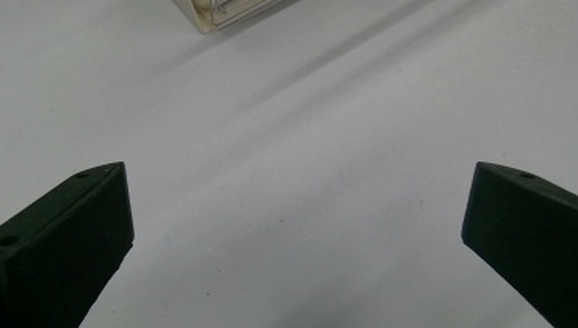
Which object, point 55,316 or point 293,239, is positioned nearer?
point 55,316

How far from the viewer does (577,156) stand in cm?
16.6

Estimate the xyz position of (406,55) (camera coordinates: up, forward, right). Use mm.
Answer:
(66, 211, 71)

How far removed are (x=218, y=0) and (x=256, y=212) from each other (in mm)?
164

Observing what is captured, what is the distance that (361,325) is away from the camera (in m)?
0.137

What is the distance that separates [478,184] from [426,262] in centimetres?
6.9

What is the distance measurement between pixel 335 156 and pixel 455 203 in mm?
60

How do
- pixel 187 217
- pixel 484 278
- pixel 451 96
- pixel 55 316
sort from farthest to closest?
pixel 451 96, pixel 187 217, pixel 484 278, pixel 55 316

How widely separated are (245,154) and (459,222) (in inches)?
4.30

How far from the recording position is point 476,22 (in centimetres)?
21.9

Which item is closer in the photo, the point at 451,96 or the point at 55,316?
the point at 55,316

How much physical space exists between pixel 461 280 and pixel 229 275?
9.9 centimetres

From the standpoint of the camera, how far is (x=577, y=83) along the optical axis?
0.614 ft

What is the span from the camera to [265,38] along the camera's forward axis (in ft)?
0.762

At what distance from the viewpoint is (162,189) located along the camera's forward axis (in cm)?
17.9

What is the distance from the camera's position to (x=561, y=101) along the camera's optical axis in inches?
7.19

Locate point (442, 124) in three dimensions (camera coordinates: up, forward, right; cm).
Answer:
(2.0, 18.2, 8.0)

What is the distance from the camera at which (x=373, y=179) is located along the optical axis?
16.9 cm

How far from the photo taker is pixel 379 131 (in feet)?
0.602

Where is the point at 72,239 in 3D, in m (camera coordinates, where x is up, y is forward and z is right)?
(-0.015, 0.066, -0.044)

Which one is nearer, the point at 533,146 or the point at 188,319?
the point at 188,319

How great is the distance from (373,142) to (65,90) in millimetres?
208

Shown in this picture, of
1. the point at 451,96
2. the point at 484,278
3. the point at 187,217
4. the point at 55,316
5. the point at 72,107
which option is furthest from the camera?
the point at 72,107
